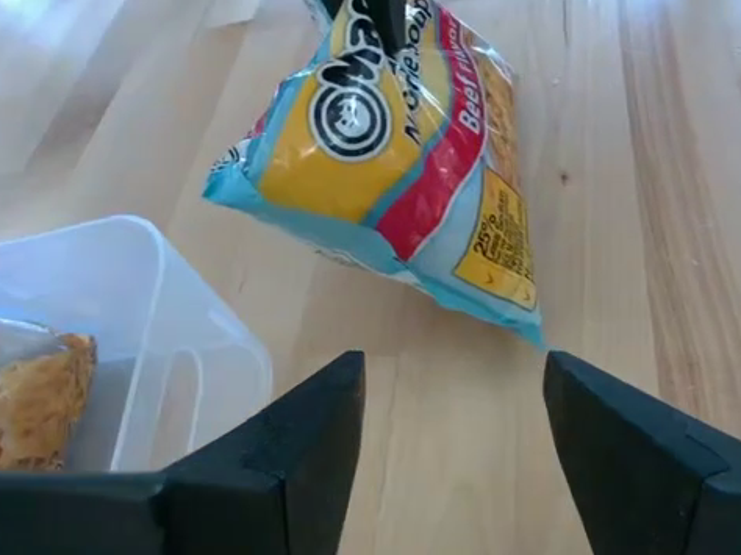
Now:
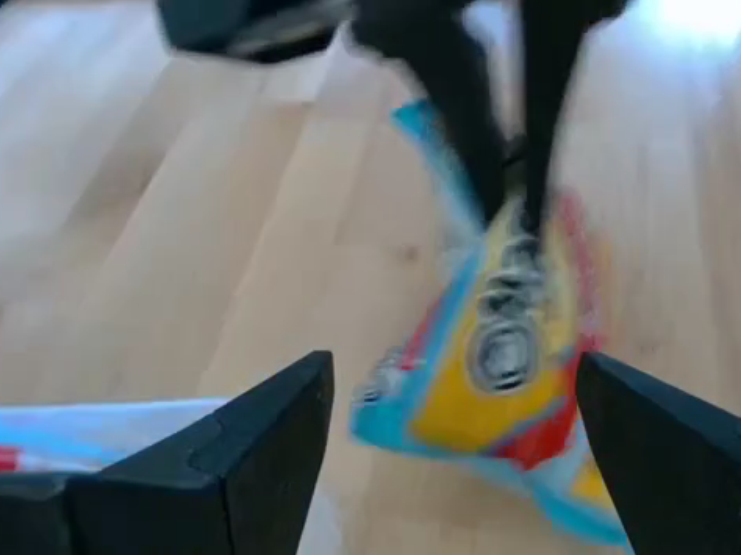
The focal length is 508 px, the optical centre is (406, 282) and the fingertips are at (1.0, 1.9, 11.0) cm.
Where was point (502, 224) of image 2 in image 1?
[345, 4]
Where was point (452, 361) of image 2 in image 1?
[294, 116]
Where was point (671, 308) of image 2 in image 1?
[587, 144]
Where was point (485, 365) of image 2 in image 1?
[334, 128]
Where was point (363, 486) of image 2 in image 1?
[297, 322]
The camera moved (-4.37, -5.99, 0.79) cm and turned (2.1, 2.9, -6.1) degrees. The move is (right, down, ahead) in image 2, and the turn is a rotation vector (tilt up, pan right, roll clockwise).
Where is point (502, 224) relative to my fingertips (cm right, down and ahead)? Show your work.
In image 1: (345, 4)
Lens distortion: small
With the camera's turn undone = (345, 4) rotated by (-2.1, -2.9, 6.1) degrees = (349, 20)
Parallax in y = 20 - 224 = -204 px
Pixels from centre = 20 - 282 = -262 px
Depth = (focal length × move down - pixels from centre × move ahead) / parallax = (508 × (-5.99) - (-262) × 0.79) / (-204) = (-3042.92 - (-206.98)) / (-204) = -2835.94 / (-204) = 13.9 cm
Right of the camera = (x - centre x) × depth / focal length = (502 - 406) × 13.9 / 508 = 2.6 cm
Down from the camera = (y - centre y) × depth / focal length = (224 - 282) × 13.9 / 508 = -1.6 cm
Offset = (right, down, depth) - fingertips = (2.6, -1.6, 13.9) - (1.0, 1.9, 11.0) = (1.6, -3.5, 2.9) cm
Between the fingers? no
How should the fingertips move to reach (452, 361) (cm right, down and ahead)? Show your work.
In image 1: (294, 116)
Lens distortion: small
With the camera's turn undone = (294, 116) rotated by (-2.1, -2.9, 6.1) degrees = (286, 122)
Parallax in y = 122 - 361 = -239 px
Pixels from centre = 122 - 282 = -160 px
Depth = (focal length × move down - pixels from centre × move ahead) / parallax = (508 × (-5.99) - (-160) × 0.79) / (-239) = (-3042.92 - (-126.4)) / (-239) = -2916.52 / (-239) = 12.2 cm
Right of the camera = (x - centre x) × depth / focal length = (452 - 406) × 12.2 / 508 = 1.1 cm
Down from the camera = (y - centre y) × depth / focal length = (361 - 282) × 12.2 / 508 = 1.9 cm
Offset = (right, down, depth) - fingertips = (1.1, 1.9, 12.2) - (1.0, 1.9, 11.0) = (0.1, 0.0, 1.2) cm
Between the fingers? maybe
